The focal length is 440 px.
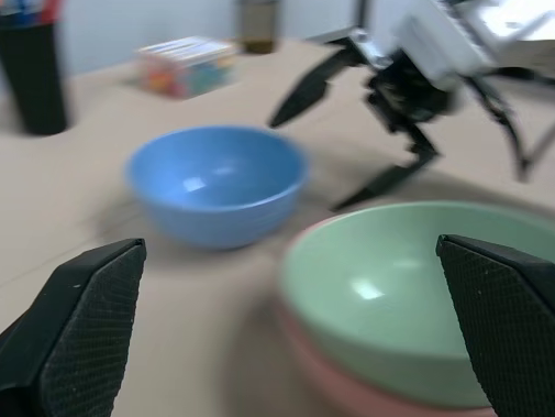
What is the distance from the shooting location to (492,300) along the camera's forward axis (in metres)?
0.082

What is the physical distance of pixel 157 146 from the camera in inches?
14.68

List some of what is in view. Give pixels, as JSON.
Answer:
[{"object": "blue bowl", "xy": [217, 182]}, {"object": "green bowl", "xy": [429, 291]}]

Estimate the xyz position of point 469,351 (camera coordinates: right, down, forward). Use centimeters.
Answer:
(4.0, 3.0, 9.1)

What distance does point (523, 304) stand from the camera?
73mm

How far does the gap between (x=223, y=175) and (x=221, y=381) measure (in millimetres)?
200

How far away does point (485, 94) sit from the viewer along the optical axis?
29.6cm

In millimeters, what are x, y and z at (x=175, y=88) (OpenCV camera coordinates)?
(-148, -175, 629)

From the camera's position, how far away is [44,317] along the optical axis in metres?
0.063

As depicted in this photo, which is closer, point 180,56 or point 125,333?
point 125,333

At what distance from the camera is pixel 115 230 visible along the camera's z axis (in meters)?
0.358

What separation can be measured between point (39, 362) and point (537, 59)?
1.087 feet

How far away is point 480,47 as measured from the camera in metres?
0.284

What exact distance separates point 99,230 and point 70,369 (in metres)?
0.321

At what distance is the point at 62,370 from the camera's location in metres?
0.059

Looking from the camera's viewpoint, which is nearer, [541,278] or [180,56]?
[541,278]

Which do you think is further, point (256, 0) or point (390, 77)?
point (256, 0)
